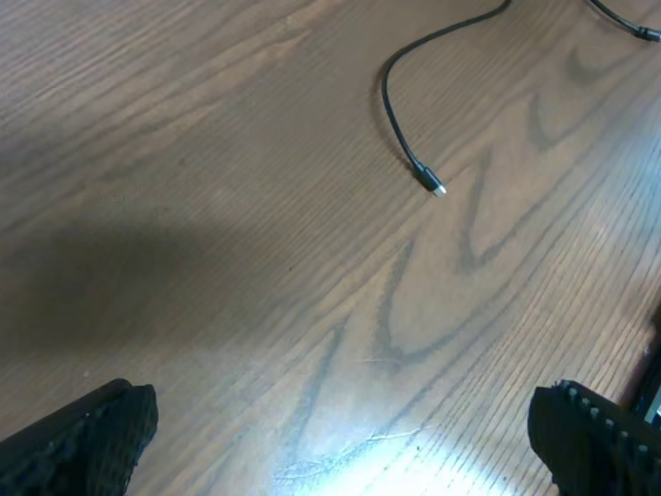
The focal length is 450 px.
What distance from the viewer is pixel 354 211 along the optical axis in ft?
1.117

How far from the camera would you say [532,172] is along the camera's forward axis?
378 mm

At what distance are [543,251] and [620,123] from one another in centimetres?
16.8

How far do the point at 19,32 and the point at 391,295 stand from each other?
33.9 cm

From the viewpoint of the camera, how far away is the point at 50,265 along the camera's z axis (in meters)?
0.294

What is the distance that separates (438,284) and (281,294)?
117 millimetres

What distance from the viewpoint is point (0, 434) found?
0.861 ft

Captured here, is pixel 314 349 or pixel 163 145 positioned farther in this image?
pixel 163 145

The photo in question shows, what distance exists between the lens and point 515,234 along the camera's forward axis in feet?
1.173

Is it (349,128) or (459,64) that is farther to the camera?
(459,64)

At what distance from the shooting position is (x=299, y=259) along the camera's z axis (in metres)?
0.322

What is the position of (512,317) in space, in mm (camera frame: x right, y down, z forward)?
(139, 53, 336)

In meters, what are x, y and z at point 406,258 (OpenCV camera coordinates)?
(0.058, 0.008, 0.336)

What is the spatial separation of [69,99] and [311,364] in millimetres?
259

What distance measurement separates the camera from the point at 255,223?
1.065 ft

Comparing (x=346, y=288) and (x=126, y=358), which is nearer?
(x=126, y=358)

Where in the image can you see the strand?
(387, 97)

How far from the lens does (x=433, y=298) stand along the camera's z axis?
0.330 meters
